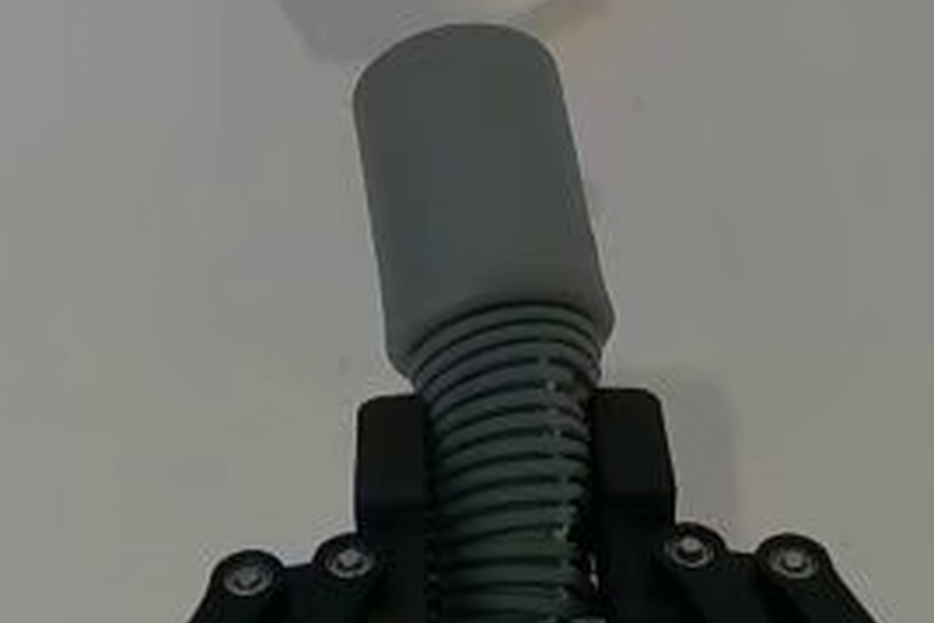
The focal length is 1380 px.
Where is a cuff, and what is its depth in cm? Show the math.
Pixel: (470, 208)
Endpoints: (368, 212), (578, 174)
Apparent size = sqrt((578 - 368)^2 + (212 - 174)^2) = 213 px
Real size ≈ 2.8 cm
Depth = focal length * real size / apparent size = 1380 * 2.8 / 213 = 18.1 cm
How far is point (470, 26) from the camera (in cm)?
18.3
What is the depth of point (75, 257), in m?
0.336
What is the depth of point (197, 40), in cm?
37.9
